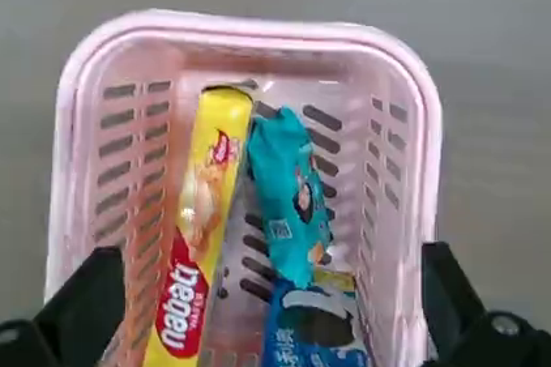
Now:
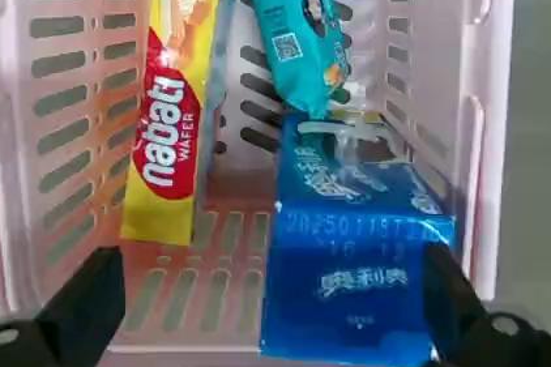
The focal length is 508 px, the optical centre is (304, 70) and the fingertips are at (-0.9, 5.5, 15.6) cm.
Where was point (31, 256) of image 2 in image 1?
out of view
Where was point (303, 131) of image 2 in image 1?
[287, 304]
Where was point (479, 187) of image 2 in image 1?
out of view
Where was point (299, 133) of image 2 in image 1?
[284, 307]
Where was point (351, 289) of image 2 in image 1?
out of view
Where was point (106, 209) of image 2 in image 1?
[128, 355]
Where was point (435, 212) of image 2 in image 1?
out of view
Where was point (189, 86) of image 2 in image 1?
[202, 274]
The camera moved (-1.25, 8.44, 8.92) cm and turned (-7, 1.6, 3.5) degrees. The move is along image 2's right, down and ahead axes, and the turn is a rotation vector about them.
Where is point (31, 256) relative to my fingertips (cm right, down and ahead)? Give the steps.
In image 1: out of view, so can't triangulate
Depth: about 20.6 cm
Right of the camera: about -11.2 cm
Down from the camera: about 7.7 cm
Offset = (right, down, depth) - fingertips = (-11.2, 7.7, 20.6) - (-0.9, 5.5, 15.6) = (-10.3, 2.2, 5.0) cm
Would closing now pinch that exact spot? no
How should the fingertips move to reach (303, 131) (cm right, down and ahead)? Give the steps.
In image 1: (287, 304)
Lens distortion: small
Corrected for the turn = (287, 304) rotated by (7, -1.6, -3.5) degrees = (286, 234)
Shift in y = 234 - 131 = 103 px
Pixels from centre = 234 - 70 = 164 px
Depth = (focal length * move down - pixels from centre * move ahead) / shift = (508 * 8.44 - 164 * 8.92) / 103 = (4287.52 - 1462.88) / 103 = 2824.64 / 103 = 27.4 cm
Right of the camera = (x - centre x) * depth / focal length = (303 - 304) * 27.4 / 508 = -0.1 cm
Down from the camera = (y - centre y) * depth / focal length = (131 - 70) * 27.4 / 508 = 3.3 cm
Offset = (right, down, depth) - fingertips = (-0.1, 3.3, 27.4) - (-0.9, 5.5, 15.6) = (0.8, -2.2, 11.8) cm
Would closing now pinch that exact spot? no
